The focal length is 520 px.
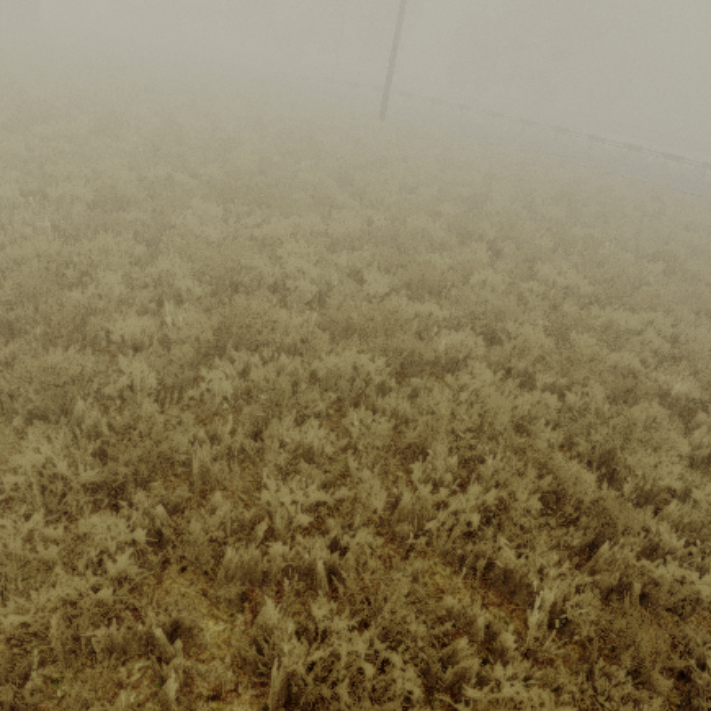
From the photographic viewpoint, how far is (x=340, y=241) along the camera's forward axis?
8881 millimetres

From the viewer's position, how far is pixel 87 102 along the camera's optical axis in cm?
1430

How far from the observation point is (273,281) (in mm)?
7221

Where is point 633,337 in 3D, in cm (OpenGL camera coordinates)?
(398, 26, -753)

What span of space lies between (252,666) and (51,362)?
108 inches

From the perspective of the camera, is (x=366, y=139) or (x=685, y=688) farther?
(x=366, y=139)

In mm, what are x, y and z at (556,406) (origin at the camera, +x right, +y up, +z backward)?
(2386, -598, -6253)

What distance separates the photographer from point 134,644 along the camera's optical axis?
301 centimetres

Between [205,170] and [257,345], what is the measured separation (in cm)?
646

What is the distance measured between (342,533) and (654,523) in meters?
2.63

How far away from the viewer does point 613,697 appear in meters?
3.11

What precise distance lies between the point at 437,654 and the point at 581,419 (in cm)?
317

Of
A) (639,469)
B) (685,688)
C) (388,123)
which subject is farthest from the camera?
(388,123)

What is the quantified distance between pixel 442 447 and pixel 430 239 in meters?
5.88

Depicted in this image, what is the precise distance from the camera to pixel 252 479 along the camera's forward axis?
4.38m

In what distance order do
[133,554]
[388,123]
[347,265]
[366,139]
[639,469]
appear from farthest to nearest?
[388,123] > [366,139] > [347,265] > [639,469] > [133,554]

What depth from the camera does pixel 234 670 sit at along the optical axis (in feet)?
10.2

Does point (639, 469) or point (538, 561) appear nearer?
point (538, 561)

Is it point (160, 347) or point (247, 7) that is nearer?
point (160, 347)

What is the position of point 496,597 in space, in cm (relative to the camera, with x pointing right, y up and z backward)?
(102, -176, -385)
